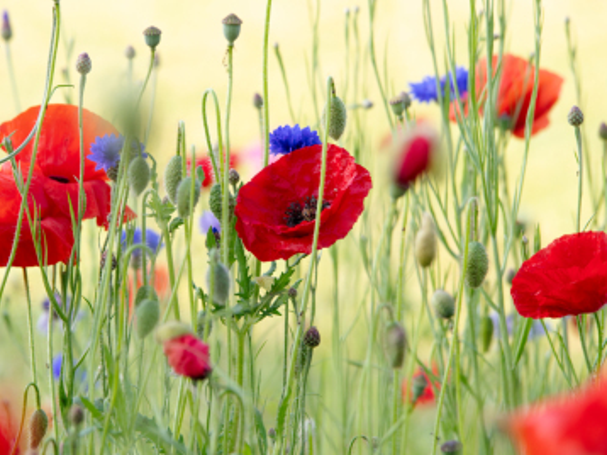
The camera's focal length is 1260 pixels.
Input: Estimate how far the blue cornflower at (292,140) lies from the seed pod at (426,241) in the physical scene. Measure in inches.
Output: ~6.0 inches
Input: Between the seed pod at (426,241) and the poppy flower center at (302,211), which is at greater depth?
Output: the poppy flower center
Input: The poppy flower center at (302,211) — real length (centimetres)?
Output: ~2.4 centimetres
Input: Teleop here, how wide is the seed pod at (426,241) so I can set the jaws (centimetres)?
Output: ~1.0 centimetres
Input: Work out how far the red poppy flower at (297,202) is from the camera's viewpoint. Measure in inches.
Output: ~26.2 inches
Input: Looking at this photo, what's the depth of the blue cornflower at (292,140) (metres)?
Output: ~0.697 metres
